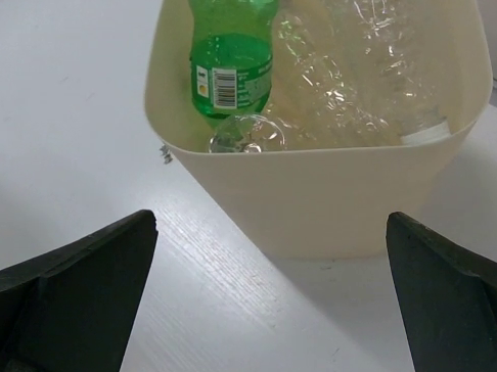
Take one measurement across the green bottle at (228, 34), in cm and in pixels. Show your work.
True size ≈ 5.3 cm
Edges: (193, 34), (270, 34)
Size in the image = 270 - 193 = 77 px
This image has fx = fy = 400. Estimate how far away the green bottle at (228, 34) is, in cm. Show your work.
Distance = focal length * true size / size in the image = 400 * 5.3 / 77 = 27.5 cm
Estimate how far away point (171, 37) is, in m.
0.28
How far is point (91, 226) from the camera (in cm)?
50.1
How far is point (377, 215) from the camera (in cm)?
29.8
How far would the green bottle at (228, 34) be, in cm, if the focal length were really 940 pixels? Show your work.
Distance = focal length * true size / size in the image = 940 * 5.3 / 77 = 64.7 cm
